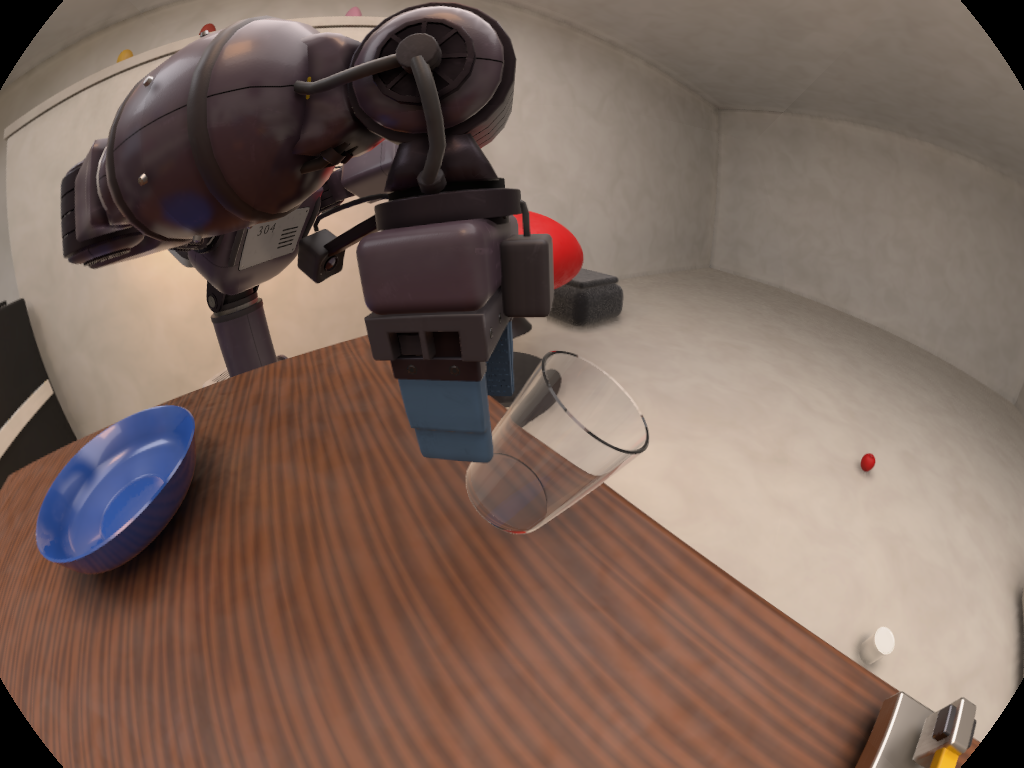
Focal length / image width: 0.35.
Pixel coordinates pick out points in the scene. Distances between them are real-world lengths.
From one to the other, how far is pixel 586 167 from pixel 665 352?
242.4 cm

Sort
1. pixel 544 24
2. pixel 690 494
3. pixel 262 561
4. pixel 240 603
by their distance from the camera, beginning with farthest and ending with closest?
1. pixel 544 24
2. pixel 690 494
3. pixel 262 561
4. pixel 240 603

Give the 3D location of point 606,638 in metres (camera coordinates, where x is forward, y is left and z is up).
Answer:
(0.158, -0.053, -0.141)

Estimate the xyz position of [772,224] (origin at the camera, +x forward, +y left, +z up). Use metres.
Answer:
(4.556, -4.496, 2.753)

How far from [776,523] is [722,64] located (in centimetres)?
513.6

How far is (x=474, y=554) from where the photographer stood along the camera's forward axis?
21.4 centimetres

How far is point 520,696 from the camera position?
0.131 meters

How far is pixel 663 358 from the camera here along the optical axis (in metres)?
2.305

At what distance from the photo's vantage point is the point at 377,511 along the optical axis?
243mm

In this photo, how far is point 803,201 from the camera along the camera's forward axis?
12.839 ft

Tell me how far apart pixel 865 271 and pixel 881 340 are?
1.396 m

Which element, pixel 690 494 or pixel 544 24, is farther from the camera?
pixel 544 24

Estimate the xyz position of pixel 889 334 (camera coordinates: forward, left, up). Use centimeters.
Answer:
(319.9, -579.0, 75.9)

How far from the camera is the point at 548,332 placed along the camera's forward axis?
8.935ft

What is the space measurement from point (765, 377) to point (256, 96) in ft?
8.918

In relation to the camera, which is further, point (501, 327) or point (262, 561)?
point (262, 561)

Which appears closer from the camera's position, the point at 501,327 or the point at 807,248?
the point at 501,327

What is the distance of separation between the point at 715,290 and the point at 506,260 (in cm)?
509.0

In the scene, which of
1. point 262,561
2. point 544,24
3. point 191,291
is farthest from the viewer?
point 544,24

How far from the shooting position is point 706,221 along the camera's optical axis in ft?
17.399

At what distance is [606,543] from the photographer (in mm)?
218

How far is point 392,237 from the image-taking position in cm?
12.0

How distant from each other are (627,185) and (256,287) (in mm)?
4382
